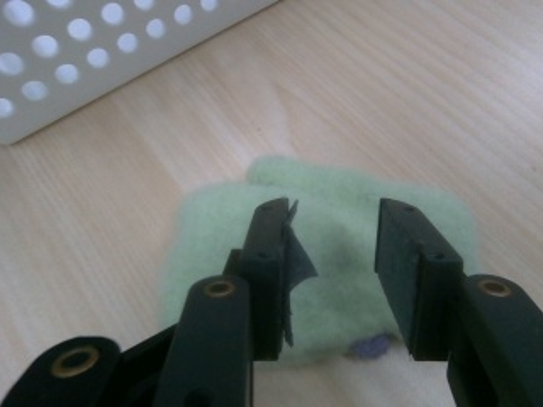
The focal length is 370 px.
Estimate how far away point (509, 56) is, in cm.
19.9
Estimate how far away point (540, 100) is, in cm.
18.7
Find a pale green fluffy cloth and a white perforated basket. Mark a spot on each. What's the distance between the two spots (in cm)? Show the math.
Pale green fluffy cloth: pixel (341, 309), depth ≈ 14.0 cm
White perforated basket: pixel (36, 55), depth ≈ 14.8 cm
Difference in the image plane ≈ 15.8 cm
Depth difference = 14.8 - 14.0 = 0.8 cm
Total distance = sqrt(difference in the image plane^2 + depth difference^2) = sqrt(15.8^2 + 0.8^2) = 15.8 cm
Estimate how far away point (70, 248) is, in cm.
15.4
